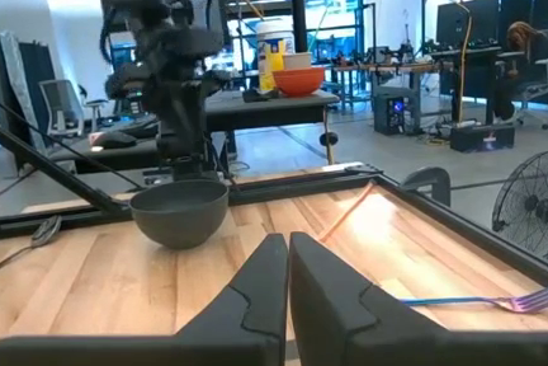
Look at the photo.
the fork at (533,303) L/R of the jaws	Right.
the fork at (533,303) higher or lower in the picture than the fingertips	Lower.
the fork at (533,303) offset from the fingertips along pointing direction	239 mm.
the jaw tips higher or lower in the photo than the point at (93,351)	Higher.
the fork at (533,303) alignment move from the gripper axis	Right: 270 mm, then down: 200 mm.
